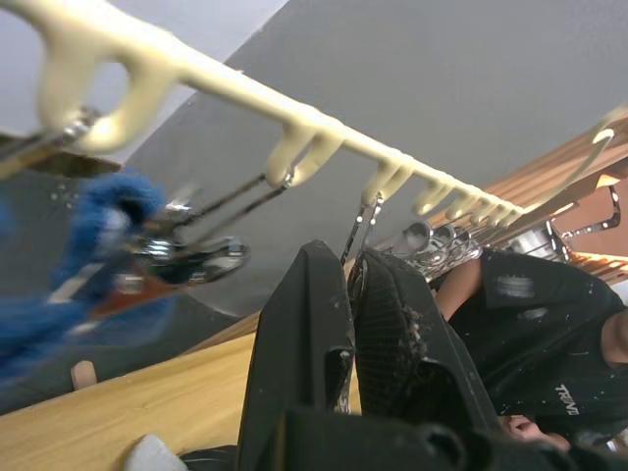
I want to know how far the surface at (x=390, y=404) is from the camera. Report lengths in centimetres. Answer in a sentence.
The surface at (x=390, y=404) is at a depth of 6 centimetres.
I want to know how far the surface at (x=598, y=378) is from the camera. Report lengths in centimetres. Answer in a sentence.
The surface at (x=598, y=378) is at a depth of 85 centimetres.
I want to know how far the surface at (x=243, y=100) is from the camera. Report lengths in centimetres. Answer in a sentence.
The surface at (x=243, y=100) is at a depth of 10 centimetres.
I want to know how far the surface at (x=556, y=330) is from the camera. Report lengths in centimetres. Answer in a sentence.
The surface at (x=556, y=330) is at a depth of 86 centimetres.
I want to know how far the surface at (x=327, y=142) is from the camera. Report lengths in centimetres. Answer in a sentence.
The surface at (x=327, y=142) is at a depth of 12 centimetres.
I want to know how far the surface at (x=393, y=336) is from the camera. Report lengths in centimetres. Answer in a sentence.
The surface at (x=393, y=336) is at a depth of 7 centimetres.
